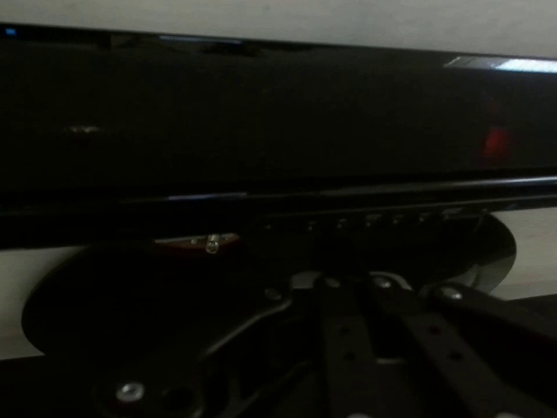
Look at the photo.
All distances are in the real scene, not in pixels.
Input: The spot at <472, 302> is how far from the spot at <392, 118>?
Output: 3.9 inches
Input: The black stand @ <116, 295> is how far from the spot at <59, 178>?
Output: 5.7 inches
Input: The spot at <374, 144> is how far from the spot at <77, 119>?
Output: 4.6 inches
